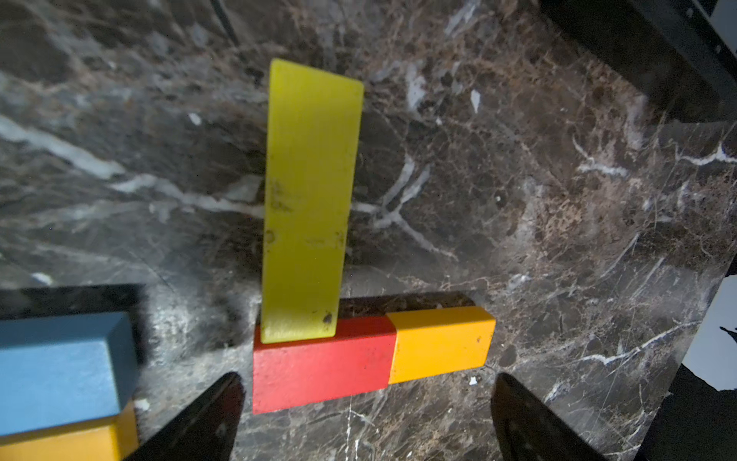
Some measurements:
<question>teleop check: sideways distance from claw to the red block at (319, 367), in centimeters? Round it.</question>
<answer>2 centimeters left to line up with the red block at (319, 367).</answer>
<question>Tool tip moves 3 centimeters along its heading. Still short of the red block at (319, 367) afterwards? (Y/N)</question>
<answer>N.</answer>
